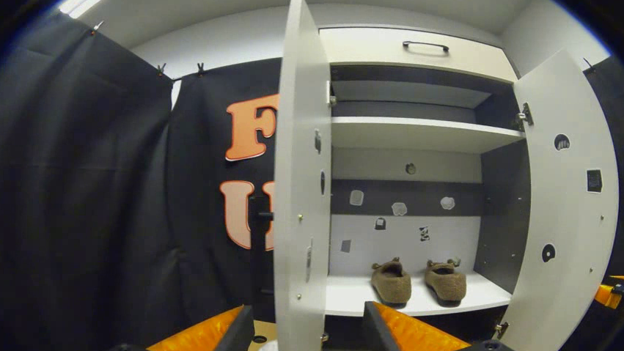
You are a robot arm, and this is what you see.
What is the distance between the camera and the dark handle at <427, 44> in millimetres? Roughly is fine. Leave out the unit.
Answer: 488
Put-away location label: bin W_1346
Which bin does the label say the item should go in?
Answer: The label says it should go in bin W_1346.
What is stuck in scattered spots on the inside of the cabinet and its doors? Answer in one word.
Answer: Stickers
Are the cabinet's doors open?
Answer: Yes, the cabinet's doors are open.
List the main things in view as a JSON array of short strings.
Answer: ["cabinet", "cabinet doors", "shelves", "pair of brown shoes", "stickers", "black curtains", "orange letters", "orange and black gripper fingers"]
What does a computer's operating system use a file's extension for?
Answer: To identify the file type
